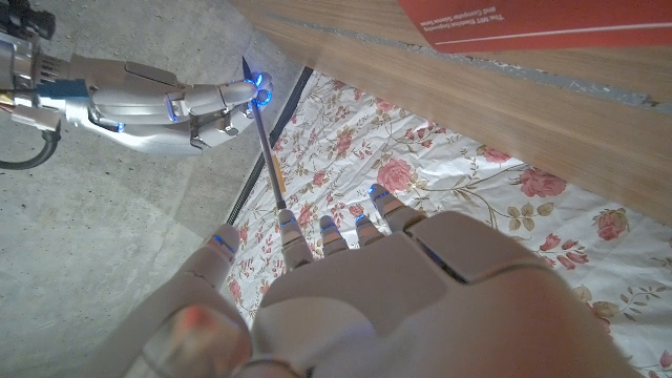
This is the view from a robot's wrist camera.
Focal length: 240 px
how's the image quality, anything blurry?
The nearest robot hand looks soft and a bit blurry, but the rest is fairly clear.
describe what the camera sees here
Two robotic hands with blue lights are over a floral-patterned cloth, one of them holding a thin dark stick-like object, with a wooden surface and a red printed item at the top and a grey surface on the left.
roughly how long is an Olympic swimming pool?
50 metres
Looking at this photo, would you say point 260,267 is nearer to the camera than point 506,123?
No
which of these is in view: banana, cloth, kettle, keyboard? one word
Cloth
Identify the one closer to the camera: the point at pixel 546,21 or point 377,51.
Weighing the point at pixel 546,21 against point 377,51 for camera distance, the nearer is the point at pixel 546,21.
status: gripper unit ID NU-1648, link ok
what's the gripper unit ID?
NU-1648
